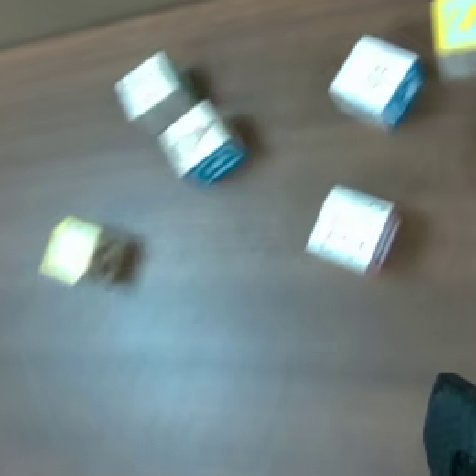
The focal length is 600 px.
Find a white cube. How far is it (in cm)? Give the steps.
Location: (354, 229)
Endpoints: (342, 264), (367, 195)
Size in the image = √((367 − 342)² + (264 − 195)²) = 73 px
Actual size ≈ 3.4 cm
Depth = focal length × actual size / size in the image = 600 × 3.4 / 73 = 27.9 cm
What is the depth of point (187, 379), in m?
0.330
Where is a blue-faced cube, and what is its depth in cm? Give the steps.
Location: (374, 86)
Endpoints: (343, 65), (412, 99)
Size in the image = √((412 − 343)² + (99 − 65)²) = 77 px
Actual size ≈ 3.9 cm
Depth = focal length × actual size / size in the image = 600 × 3.9 / 77 = 30.4 cm
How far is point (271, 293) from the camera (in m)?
0.320
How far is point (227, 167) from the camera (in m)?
0.343
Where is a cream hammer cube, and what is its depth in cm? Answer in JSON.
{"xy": [469, 11], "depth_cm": 27.9}
